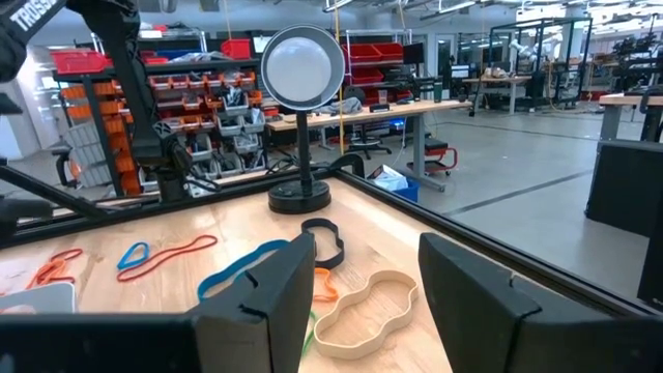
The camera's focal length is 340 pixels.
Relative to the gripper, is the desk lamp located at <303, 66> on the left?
yes
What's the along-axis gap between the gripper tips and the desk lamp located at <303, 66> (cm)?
The desk lamp located at <303, 66>: 42.5 cm.
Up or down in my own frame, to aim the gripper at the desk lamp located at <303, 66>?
It's up in the gripper's frame.
